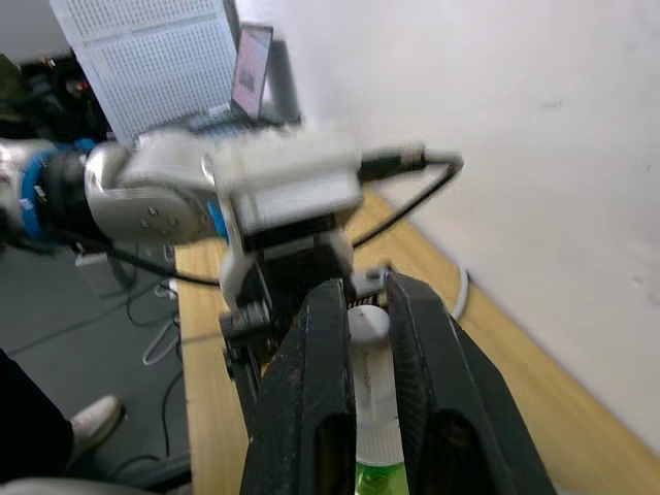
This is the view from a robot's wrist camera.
In this image, the depth of the white cap near x=373, y=397 is roughly 0.097 m.
Straight-line distance, pixel x=231, y=299 to the white cap near x=373, y=397: 0.125 m.
Relative to the camera, pixel x=557, y=351 sits at a depth of 0.338 m.
Along the camera's viewing axis, pixel x=231, y=299 is 0.205 m out.
The camera's distance to pixel x=501, y=338 comes out to 0.368 m.
